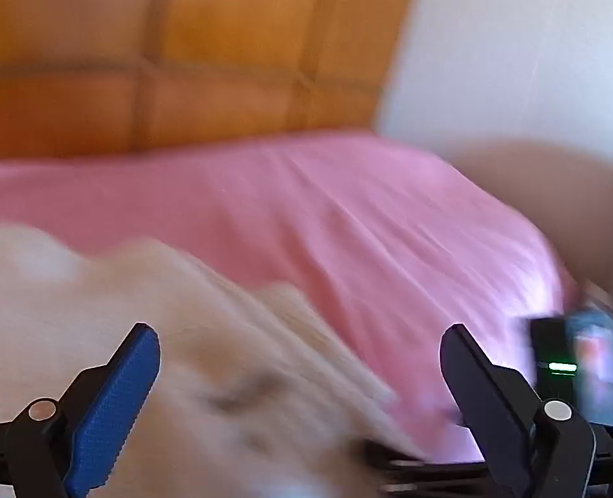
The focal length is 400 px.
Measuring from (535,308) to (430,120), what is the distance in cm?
71.9

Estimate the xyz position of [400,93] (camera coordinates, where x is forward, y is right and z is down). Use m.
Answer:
(1.061, 0.273, -0.444)

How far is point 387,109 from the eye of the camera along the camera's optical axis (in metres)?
1.101

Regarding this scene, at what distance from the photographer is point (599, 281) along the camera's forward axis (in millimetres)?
869

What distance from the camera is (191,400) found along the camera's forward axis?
21.1 cm

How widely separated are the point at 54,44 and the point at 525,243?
0.827m

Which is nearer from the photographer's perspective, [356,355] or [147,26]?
[356,355]

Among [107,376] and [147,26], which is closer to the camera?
[107,376]

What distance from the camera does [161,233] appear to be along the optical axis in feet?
1.297

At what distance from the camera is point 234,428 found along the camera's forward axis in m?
0.204

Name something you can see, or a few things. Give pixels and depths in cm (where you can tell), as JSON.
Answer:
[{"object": "garment", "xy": [42, 309], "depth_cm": 22.4}, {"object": "pink cloth", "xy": [332, 206], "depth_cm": 56.2}, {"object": "green light", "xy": [563, 366]}]

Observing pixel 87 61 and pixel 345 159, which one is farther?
pixel 345 159

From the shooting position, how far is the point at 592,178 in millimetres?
806

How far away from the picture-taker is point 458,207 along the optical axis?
2.407 feet

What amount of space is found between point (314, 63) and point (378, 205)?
0.390 metres

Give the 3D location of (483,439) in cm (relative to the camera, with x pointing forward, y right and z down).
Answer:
(8.4, 4.3, 4.8)

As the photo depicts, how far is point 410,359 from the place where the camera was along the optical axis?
1.054 feet

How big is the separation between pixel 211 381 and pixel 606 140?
1015 millimetres
